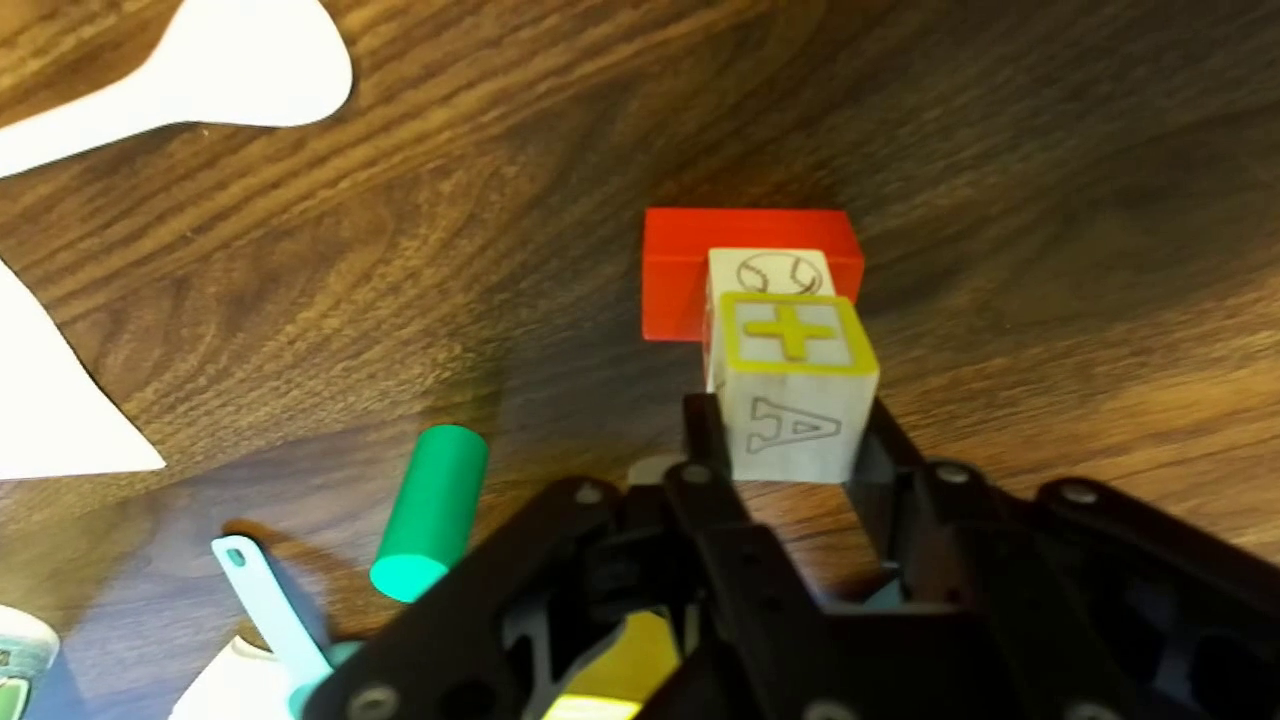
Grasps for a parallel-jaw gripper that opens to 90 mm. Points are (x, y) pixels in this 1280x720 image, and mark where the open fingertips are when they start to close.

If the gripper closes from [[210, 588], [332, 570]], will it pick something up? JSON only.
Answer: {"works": true}

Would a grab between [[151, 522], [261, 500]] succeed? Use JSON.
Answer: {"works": false, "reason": "misses"}

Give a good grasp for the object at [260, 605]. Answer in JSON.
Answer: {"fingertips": [[234, 600], [342, 596]]}

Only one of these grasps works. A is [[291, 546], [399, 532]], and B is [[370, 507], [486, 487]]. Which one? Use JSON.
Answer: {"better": "B", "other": "finger_hits_object"}

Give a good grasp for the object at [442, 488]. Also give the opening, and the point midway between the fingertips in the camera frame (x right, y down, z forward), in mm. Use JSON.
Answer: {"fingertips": [[343, 490], [524, 516]], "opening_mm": 64, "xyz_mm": [-75, 50, 262]}

